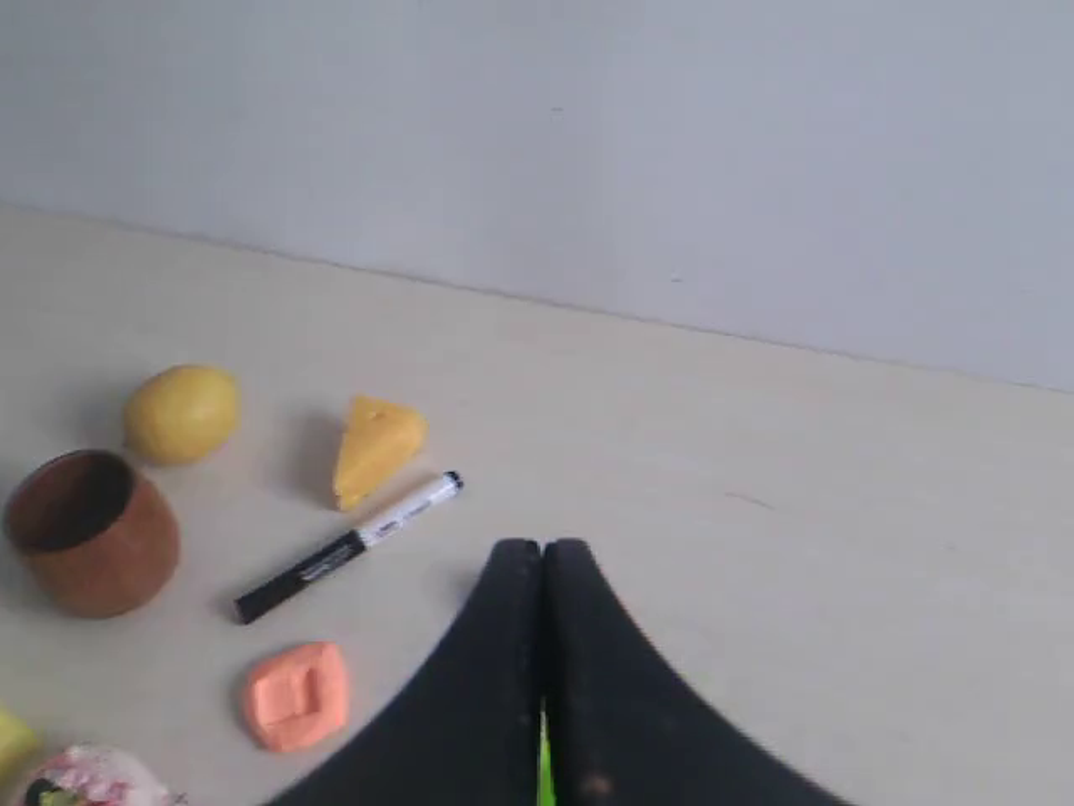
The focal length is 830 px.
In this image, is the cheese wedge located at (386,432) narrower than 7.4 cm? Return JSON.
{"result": true}
